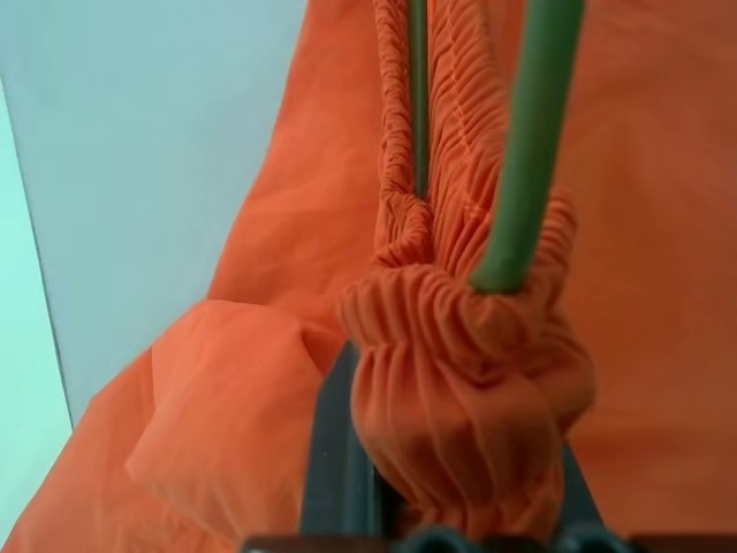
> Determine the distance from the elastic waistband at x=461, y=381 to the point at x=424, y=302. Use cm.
About 1.2 cm, straight-line.
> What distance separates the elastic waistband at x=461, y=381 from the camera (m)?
Its depth is about 0.064 m.
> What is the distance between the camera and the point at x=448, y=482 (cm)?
I'd say 6.3 cm.
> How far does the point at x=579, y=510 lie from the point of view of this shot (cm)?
6.5 cm, roughly.
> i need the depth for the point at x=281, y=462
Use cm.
Roughly 8.7 cm.
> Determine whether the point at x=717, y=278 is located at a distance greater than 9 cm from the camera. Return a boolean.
true
